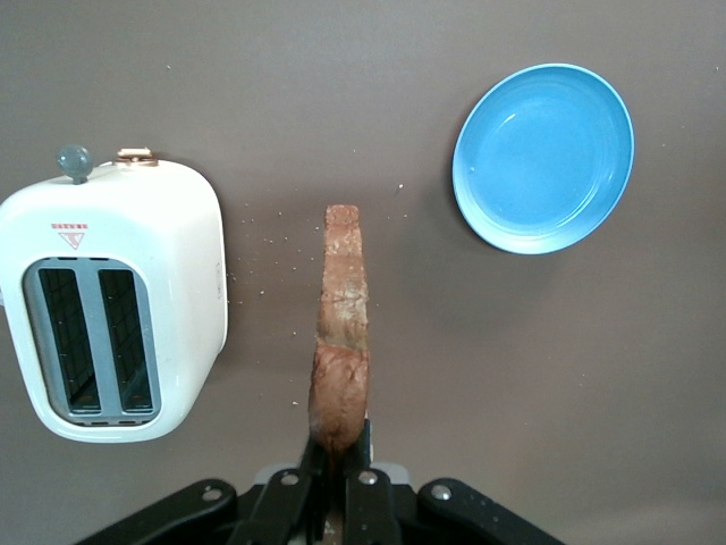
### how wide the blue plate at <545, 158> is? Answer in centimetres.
Approximately 19.9 centimetres.

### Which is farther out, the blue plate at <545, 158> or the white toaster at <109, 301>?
The blue plate.

